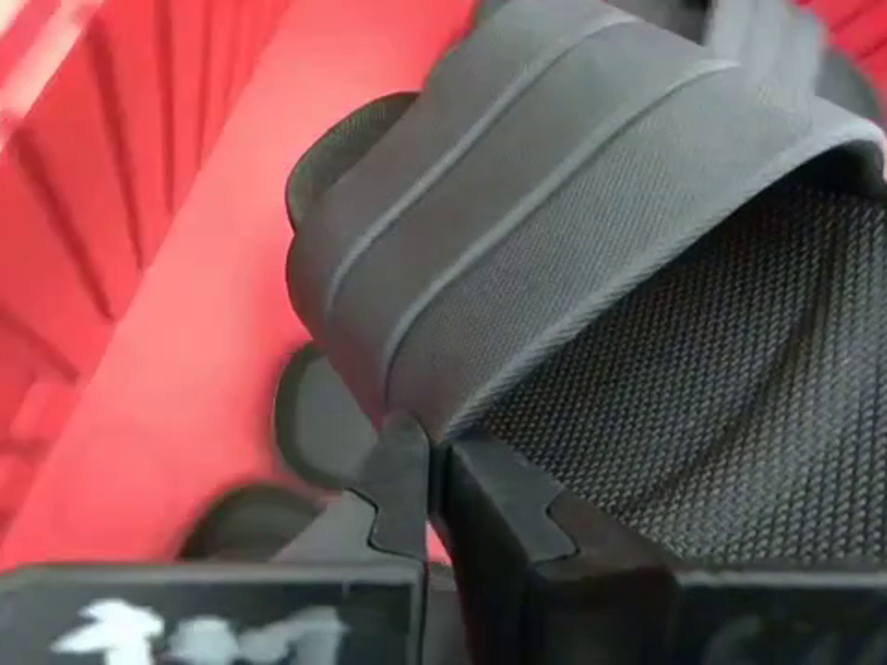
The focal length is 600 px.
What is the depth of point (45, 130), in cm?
14.6
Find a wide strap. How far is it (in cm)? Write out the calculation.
Location: (586, 139)
Endpoints: (307, 323), (735, 63)
Apparent size = sqrt((735 - 307)**2 + (323 - 63)**2) = 501 px
Actual size ~ 9.1 cm
Depth = focal length * actual size / apparent size = 600 * 9.1 / 501 = 10.9 cm
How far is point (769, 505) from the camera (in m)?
0.098
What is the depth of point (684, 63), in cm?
9.7
